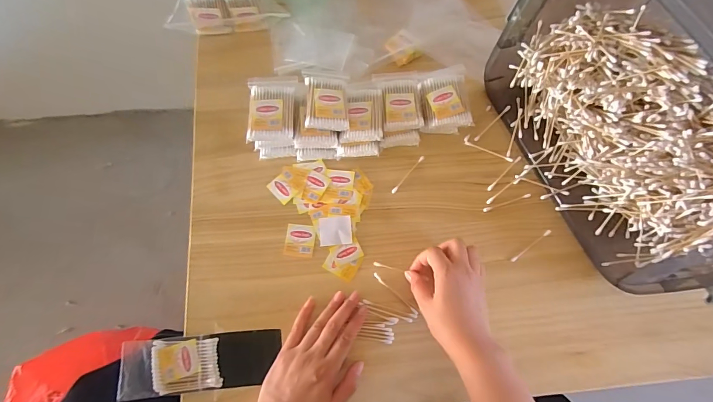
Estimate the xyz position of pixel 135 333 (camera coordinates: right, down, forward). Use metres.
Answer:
(-0.489, 0.293, 0.826)

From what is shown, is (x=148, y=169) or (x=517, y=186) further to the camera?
(x=148, y=169)

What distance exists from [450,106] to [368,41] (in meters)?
0.17

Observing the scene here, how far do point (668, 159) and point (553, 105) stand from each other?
0.476 feet

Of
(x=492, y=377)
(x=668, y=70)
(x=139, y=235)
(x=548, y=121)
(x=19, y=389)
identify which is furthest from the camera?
(x=139, y=235)

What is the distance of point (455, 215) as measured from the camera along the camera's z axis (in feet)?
1.67

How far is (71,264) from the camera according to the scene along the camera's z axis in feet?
3.27

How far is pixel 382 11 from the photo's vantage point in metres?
0.58

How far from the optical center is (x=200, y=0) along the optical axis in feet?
1.79

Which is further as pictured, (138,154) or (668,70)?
(138,154)

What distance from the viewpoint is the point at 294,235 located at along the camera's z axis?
0.51 meters

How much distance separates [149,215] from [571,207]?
41.76 inches

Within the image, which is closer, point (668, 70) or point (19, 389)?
point (668, 70)

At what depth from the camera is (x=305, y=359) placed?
1.401ft

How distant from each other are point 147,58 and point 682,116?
1.42 metres

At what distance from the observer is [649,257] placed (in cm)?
45.7

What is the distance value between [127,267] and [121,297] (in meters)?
0.08

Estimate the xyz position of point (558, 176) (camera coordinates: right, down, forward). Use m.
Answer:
(0.278, -0.034, 0.515)

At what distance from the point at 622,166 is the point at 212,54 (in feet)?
1.98

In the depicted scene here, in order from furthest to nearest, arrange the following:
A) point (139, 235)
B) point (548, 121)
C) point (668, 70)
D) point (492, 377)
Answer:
point (139, 235) > point (548, 121) > point (668, 70) > point (492, 377)

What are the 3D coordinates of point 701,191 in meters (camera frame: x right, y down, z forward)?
(0.389, -0.010, 0.421)

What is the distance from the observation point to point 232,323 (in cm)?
47.2

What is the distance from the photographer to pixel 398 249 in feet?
1.63
